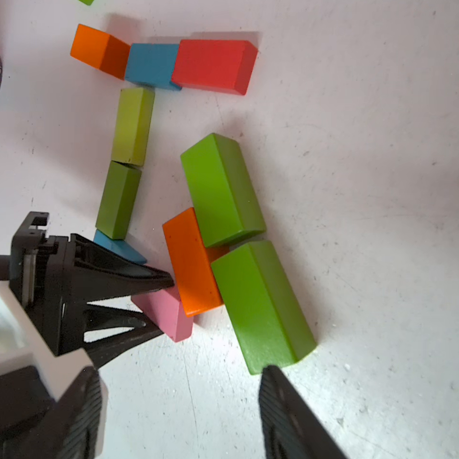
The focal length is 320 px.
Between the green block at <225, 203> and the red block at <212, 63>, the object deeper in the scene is the red block.
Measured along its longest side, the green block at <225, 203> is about 0.06 m.
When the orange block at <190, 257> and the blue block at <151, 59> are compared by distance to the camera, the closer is the orange block.
